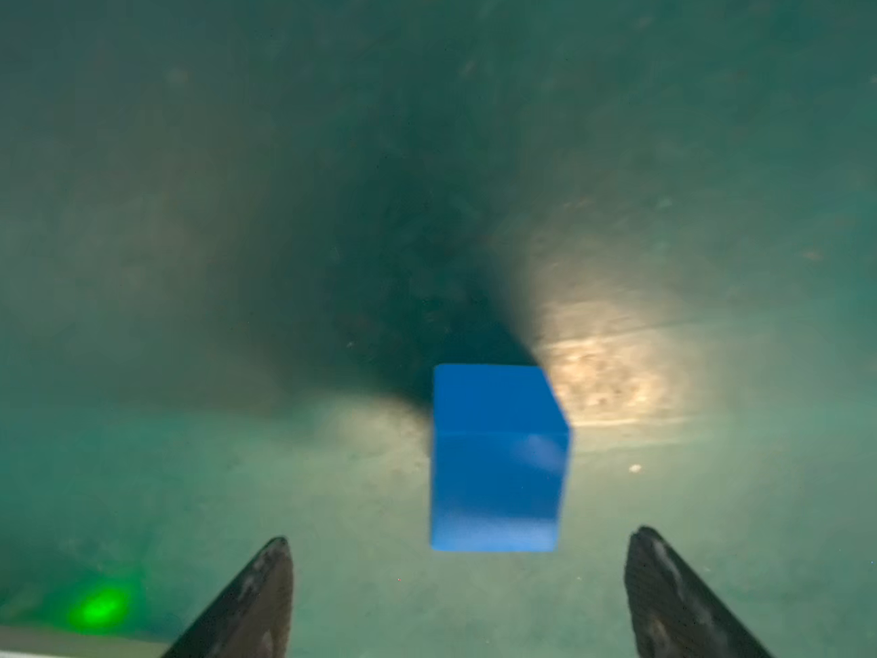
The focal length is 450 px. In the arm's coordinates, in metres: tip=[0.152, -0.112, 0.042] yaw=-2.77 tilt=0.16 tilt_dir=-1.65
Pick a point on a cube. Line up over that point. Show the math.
Cube: at (495, 456)
Spot straight below the gripper: (453, 526)
Offset right in the image ≈ 0.008 m
Offset up in the image ≈ 0.016 m
Image right, in the arm's axes = (cos(yaw), sin(yaw)) = (cos(-2.77), sin(-2.77)) = (-0.932, -0.363)
Image up, in the arm's axes = (-sin(yaw), cos(yaw)) = (0.363, -0.932)
Move = offset right × image right + offset up × image up = 0.008 × (-0.932, -0.363) + 0.016 × (0.363, -0.932) = (-0.002, -0.018) m
Goal = tip + move = (0.152, -0.112) + (-0.002, -0.018) = (0.150, -0.130) m
Length of the move = √((-0.002)² + (-0.018)²) = 0.018 m
Lined up before the move (within 0.02 m)? 0.018 < 0.02, so yes
